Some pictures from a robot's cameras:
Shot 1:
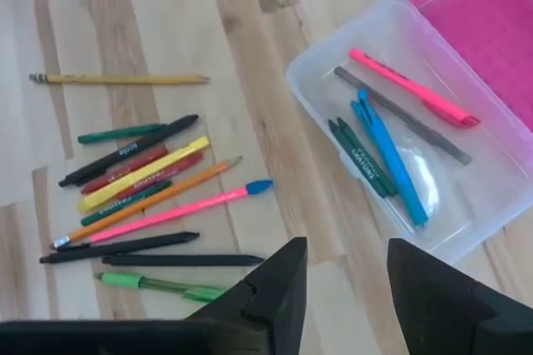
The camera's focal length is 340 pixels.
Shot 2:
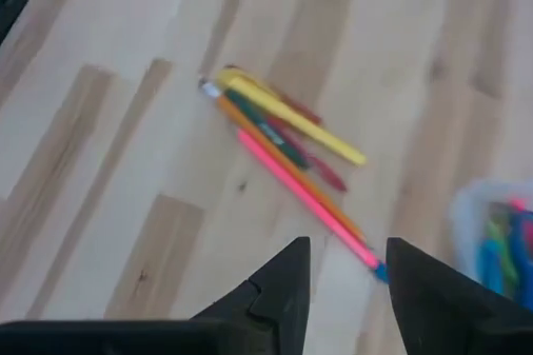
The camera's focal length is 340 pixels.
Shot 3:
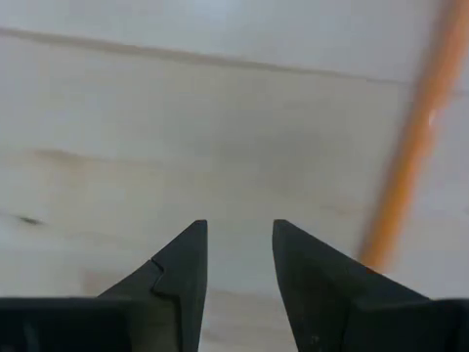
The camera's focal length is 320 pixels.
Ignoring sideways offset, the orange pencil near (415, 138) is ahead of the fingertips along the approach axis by 17 millimeters.
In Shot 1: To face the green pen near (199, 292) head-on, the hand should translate 110 millimeters left and 126 millimeters down.
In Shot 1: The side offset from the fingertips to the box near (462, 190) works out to 118 millimeters right.
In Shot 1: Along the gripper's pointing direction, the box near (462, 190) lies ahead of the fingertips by 187 millimeters.
